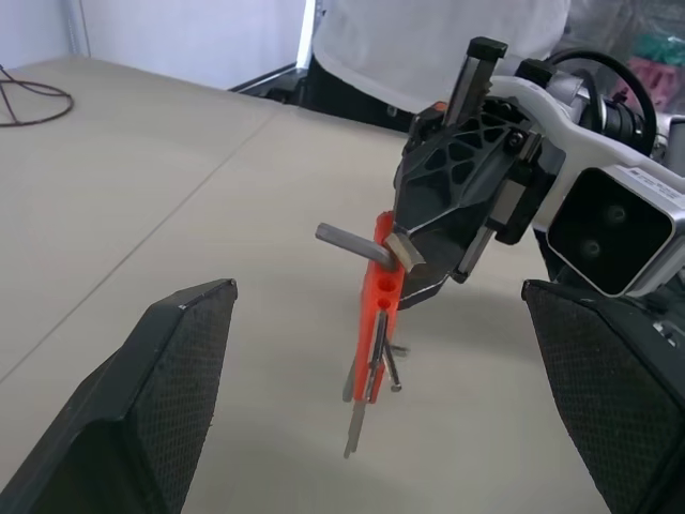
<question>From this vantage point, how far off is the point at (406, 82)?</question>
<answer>666 millimetres</answer>
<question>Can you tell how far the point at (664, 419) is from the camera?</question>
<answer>61 millimetres</answer>
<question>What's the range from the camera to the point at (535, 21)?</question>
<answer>607 millimetres</answer>
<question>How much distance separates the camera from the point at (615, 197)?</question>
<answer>148 millimetres</answer>
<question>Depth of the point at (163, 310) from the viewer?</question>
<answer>75 millimetres</answer>
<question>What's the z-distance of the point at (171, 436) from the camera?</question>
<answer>67 millimetres</answer>
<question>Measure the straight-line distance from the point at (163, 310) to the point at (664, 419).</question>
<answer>81 millimetres</answer>
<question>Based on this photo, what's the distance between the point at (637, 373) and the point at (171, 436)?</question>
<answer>74 millimetres</answer>
